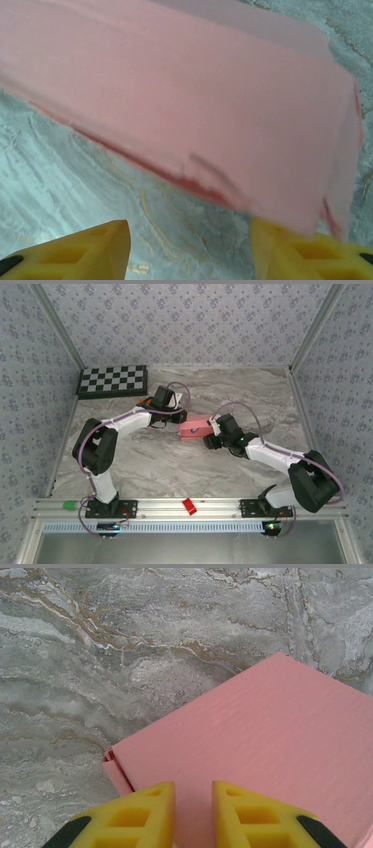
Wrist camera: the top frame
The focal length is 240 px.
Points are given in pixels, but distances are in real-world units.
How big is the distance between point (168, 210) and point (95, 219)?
0.051 meters

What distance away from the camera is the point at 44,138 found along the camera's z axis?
0.592 ft

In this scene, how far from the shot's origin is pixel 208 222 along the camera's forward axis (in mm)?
153

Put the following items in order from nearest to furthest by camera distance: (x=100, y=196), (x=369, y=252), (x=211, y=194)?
(x=369, y=252) → (x=211, y=194) → (x=100, y=196)

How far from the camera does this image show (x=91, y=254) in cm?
6.6

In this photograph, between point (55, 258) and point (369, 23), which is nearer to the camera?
point (55, 258)

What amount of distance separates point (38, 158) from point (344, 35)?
0.813 feet

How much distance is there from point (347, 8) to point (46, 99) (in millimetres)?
238

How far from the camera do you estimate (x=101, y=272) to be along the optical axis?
0.220ft

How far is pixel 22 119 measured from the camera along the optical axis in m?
0.187

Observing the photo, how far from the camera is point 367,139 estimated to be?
0.510ft

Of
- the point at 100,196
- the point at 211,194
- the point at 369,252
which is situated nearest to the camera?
the point at 369,252

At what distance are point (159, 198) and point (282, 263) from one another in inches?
4.15

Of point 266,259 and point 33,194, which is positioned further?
point 33,194

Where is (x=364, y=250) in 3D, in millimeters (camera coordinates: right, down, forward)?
(50, 31, 65)

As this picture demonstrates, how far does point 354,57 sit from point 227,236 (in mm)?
157

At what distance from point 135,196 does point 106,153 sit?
0.127 ft

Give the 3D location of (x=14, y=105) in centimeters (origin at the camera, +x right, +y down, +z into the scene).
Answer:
(-14.0, -2.8, 19.1)

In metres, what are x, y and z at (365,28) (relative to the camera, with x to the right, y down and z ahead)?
(0.135, -0.084, 0.175)

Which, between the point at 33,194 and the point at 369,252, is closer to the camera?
the point at 369,252

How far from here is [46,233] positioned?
0.162 m

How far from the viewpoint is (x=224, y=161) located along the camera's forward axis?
13.2 cm

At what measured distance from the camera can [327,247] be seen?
0.224ft
